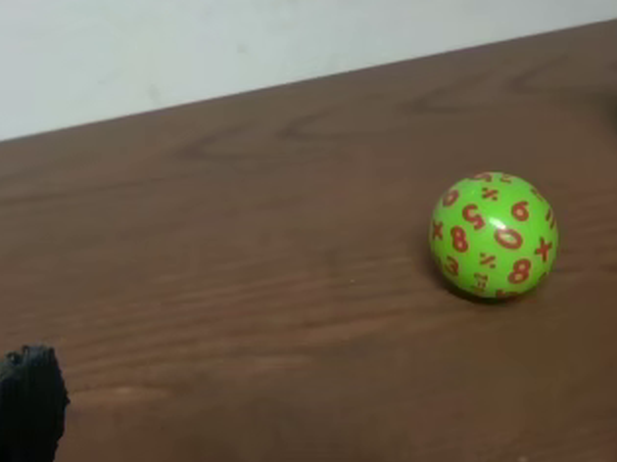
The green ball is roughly 6.3 cm across.
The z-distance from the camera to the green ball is 30.9 cm.
